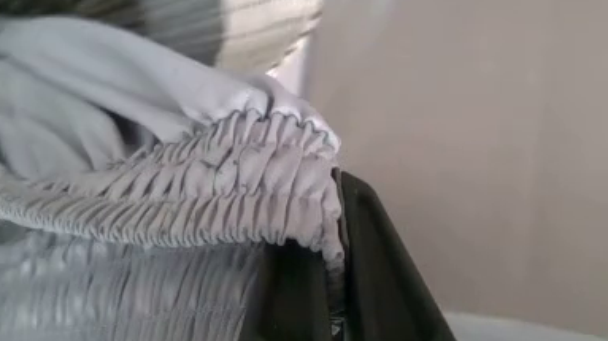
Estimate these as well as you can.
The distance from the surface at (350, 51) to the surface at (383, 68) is 10.8 centimetres.
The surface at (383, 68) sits 121.0 centimetres from the camera.
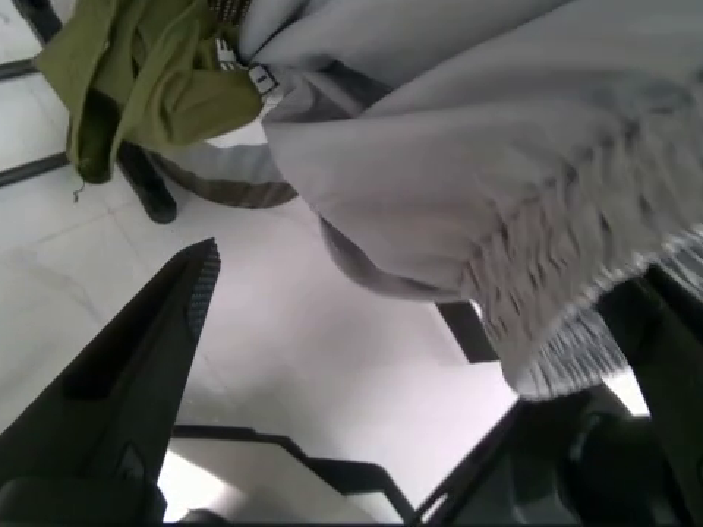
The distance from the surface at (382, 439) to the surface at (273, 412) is 20.4 centimetres.
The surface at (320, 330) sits 81.8 centimetres from the camera.
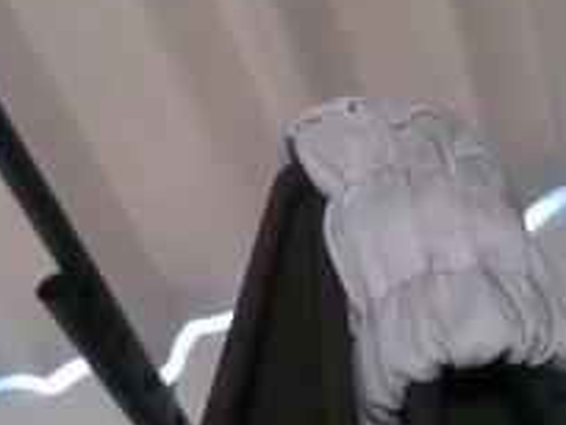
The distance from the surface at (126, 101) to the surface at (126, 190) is 16.5 centimetres.
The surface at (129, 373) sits 64.5 centimetres from the camera.
